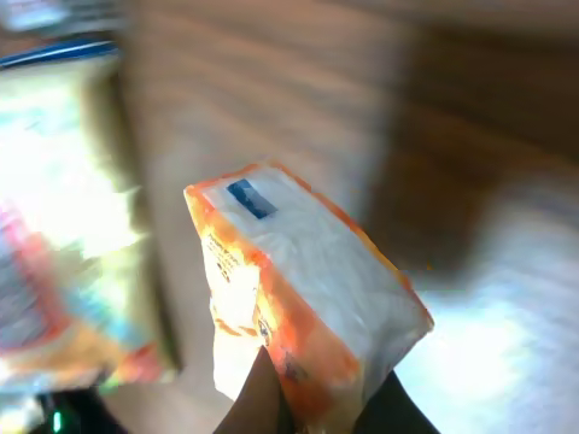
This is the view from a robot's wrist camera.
Judging by eye, the surface at 530,39 is 9.6 cm from the camera.
Taking the surface at 541,258 as the reference, the surface at 440,294 is farther away by 2.5 cm.
From the surface at 440,294 to the surface at 18,375 it is 21.7 cm.
The distance from the camera to the surface at 409,78 is 11.9 cm.
Out of the surface at 440,147 and the surface at 18,375, the one further from the camera is the surface at 18,375.
The distance between the lens and the surface at 491,262 is 12.1 cm.
